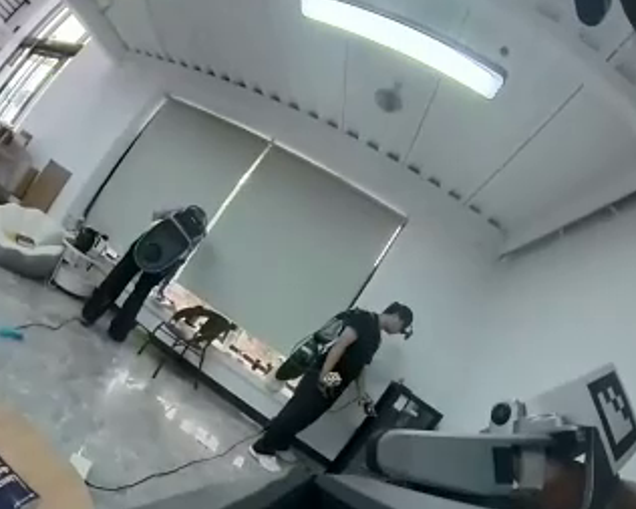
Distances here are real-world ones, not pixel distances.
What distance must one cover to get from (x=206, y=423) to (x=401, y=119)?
2998 mm

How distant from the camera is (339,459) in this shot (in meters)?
2.233

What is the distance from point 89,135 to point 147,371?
3298 mm

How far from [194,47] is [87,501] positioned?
4147mm

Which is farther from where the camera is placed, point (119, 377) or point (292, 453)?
point (292, 453)

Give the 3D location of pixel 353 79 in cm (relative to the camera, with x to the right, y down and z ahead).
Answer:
(30.0, -151.4, 255.6)

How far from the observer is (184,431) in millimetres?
1696

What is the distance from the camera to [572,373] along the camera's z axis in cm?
131.2

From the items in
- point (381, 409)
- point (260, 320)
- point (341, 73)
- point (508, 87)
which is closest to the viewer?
point (508, 87)

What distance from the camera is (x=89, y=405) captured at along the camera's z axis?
1.301 m

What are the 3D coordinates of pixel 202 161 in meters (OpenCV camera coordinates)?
(-1.351, -1.133, 3.544)

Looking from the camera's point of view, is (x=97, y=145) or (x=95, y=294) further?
(x=97, y=145)

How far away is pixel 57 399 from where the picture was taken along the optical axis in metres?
1.157

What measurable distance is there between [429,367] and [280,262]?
6.035 feet

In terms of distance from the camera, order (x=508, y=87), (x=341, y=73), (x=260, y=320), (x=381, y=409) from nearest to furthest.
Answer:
1. (x=508, y=87)
2. (x=381, y=409)
3. (x=341, y=73)
4. (x=260, y=320)

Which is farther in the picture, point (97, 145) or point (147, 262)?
point (97, 145)

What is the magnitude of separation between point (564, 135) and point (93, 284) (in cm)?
425.1

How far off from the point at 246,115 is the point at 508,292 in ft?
10.911

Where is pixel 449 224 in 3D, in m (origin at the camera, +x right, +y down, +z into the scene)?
(1.360, -0.345, 3.100)

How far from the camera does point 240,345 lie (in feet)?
9.783

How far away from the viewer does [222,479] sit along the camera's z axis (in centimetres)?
143.2

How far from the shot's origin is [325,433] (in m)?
2.594

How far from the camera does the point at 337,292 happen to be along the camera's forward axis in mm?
3098
